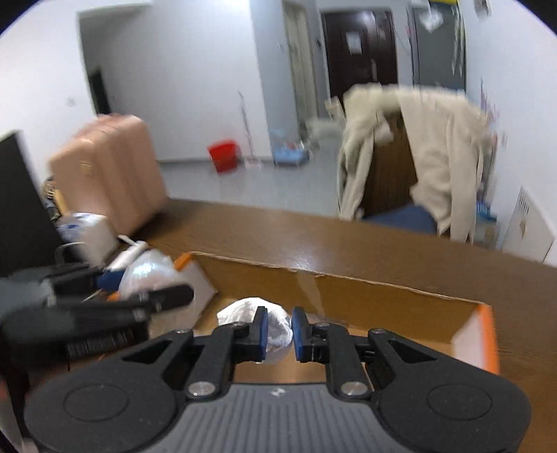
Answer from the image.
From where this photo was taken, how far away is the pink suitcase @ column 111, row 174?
381 mm
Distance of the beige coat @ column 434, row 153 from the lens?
670 mm
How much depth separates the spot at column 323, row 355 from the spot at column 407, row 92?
559 mm
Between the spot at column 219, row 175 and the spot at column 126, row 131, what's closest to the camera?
the spot at column 126, row 131
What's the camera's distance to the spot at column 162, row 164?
3356 mm
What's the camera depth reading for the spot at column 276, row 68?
2313 mm
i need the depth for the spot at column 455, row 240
356 mm
